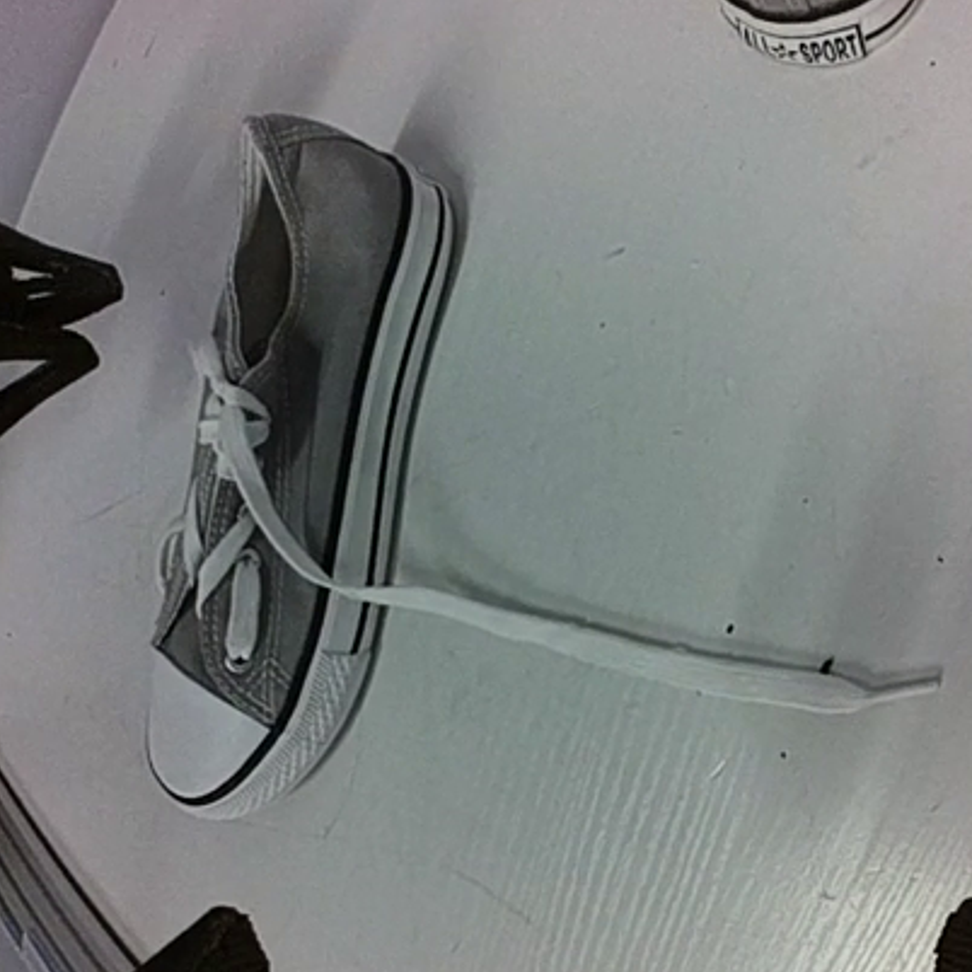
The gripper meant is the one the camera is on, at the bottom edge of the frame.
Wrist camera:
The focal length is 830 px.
Q: How far must the jaws travel forward to reach the level of the shoe at pixel (803, 8)? In centimeters, please. Return JSON.
A: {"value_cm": 18}
Q: side-to-side offset of the shoe at pixel (803, 8) from fingertips
In centimeters, please. Return JSON. Count right as positive.
A: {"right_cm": 5}
Q: Report the shoe at pixel (803, 8)'s offset above or below the gripper's aim line in the gripper frame. In centimeters, please. Return JSON. Positive means down.
A: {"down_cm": -13}
